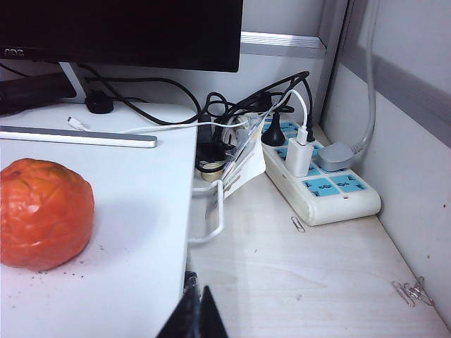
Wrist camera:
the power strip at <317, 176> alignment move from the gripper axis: right: 11.6 centimetres / down: 14.3 centimetres
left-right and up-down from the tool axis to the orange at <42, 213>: left: 10.9 centimetres / down: 4.7 centimetres
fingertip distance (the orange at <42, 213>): 14.9 centimetres
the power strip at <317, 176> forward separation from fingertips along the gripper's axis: 28.6 centimetres
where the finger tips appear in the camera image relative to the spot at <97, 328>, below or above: above
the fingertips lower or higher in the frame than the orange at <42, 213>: lower
